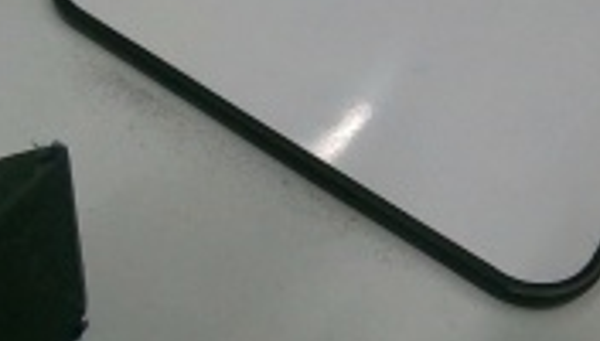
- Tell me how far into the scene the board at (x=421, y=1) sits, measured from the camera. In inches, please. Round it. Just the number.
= 8
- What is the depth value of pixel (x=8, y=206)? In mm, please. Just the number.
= 74
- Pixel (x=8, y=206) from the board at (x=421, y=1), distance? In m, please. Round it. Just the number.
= 0.16
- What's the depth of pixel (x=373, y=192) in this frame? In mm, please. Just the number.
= 167
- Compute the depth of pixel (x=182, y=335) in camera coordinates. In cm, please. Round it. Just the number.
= 15
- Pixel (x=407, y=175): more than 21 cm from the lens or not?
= No.
